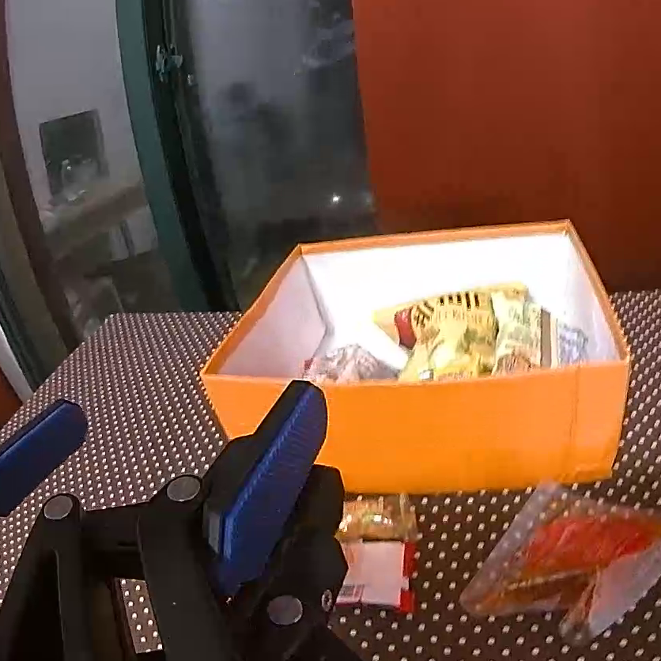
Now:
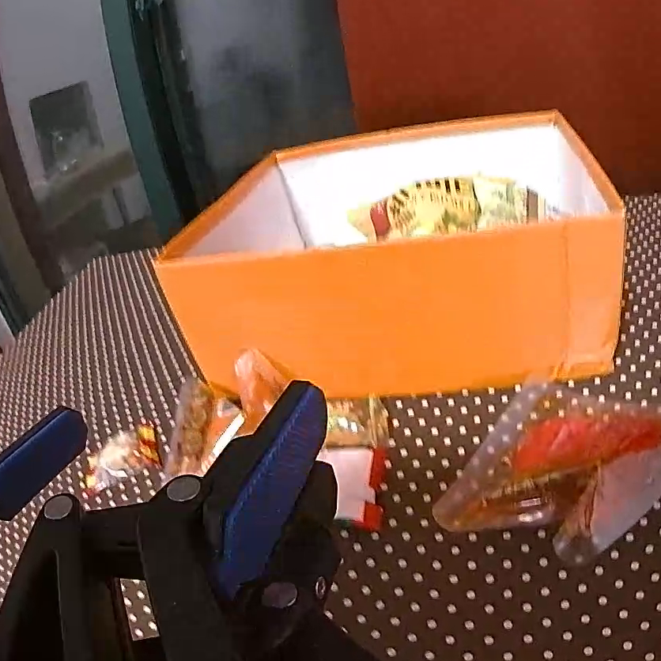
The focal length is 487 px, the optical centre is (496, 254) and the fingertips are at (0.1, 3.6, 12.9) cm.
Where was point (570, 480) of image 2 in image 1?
[573, 579]
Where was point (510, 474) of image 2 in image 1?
[523, 567]
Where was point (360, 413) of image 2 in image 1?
[391, 509]
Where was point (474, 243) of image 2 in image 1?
[495, 386]
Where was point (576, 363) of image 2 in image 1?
[581, 470]
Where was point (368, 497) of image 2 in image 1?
[402, 585]
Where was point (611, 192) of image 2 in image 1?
[616, 323]
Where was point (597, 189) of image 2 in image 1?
[604, 318]
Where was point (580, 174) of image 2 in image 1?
[589, 294]
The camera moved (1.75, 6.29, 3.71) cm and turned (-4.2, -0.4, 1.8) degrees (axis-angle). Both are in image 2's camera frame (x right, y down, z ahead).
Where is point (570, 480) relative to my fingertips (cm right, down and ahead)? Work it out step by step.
Match in image 1: (573, 579)
Lens distortion: too large to triangulate
Depth ~ 21.0 cm
Right of the camera ~ 3.5 cm
Down from the camera ~ 10.6 cm
Offset = (right, down, depth) - fingertips = (3.5, 10.6, 21.0) - (0.1, 3.6, 12.9) = (3.4, 7.0, 8.1) cm
Is that point where the fingertips would close? no
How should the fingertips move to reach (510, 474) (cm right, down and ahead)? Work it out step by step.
Match in image 1: (523, 567)
Lens distortion: too large to triangulate
Depth ~ 24.2 cm
Right of the camera ~ 0.7 cm
Down from the camera ~ 11.8 cm
Offset = (right, down, depth) - fingertips = (0.7, 11.8, 24.2) - (0.1, 3.6, 12.9) = (0.6, 8.2, 11.3) cm
Is that point where the fingertips would close? no
